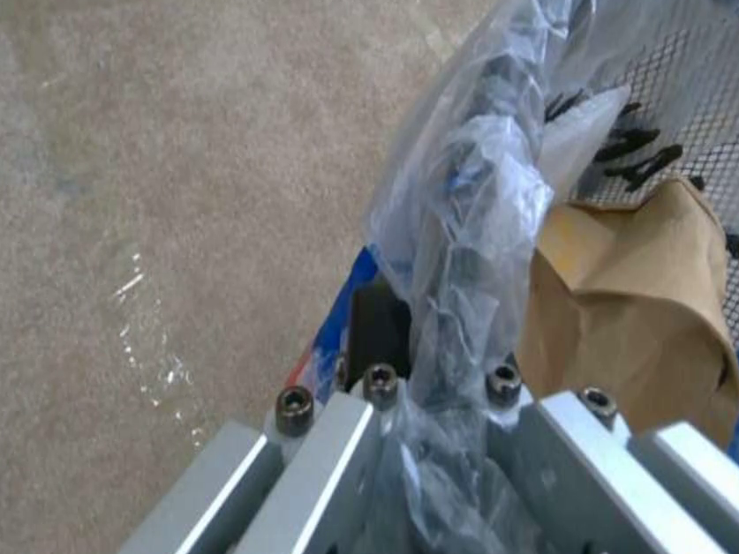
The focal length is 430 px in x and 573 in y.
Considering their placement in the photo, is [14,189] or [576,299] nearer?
[576,299]

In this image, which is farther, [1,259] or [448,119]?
[1,259]

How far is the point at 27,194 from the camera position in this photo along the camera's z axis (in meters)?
0.440

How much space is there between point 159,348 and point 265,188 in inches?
7.44

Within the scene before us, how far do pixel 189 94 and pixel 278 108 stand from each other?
0.366 ft

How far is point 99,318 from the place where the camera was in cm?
41.3

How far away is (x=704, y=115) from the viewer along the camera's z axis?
0.508 feet

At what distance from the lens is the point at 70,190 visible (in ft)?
1.493

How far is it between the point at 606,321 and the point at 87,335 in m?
0.431

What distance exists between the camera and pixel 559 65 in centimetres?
12.9

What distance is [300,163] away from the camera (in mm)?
561

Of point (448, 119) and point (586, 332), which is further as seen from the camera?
point (586, 332)

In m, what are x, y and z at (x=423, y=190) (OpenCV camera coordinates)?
(0.014, -0.016, 0.109)

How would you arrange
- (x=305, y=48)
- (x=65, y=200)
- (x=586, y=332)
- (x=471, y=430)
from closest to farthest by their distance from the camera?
1. (x=471, y=430)
2. (x=586, y=332)
3. (x=65, y=200)
4. (x=305, y=48)

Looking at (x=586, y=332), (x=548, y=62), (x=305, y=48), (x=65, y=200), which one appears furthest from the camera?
(x=305, y=48)

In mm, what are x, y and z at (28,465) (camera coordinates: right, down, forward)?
(-276, 114, 353)

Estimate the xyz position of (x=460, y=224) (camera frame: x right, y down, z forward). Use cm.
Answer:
(2.1, -0.9, 9.8)

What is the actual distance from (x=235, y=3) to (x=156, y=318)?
39.9 centimetres

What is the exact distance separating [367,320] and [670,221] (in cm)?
11.6

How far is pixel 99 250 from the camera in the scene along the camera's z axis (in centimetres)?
43.9

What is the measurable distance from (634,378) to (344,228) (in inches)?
16.70

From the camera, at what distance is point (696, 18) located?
13.4cm

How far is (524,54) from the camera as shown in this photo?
0.107 meters
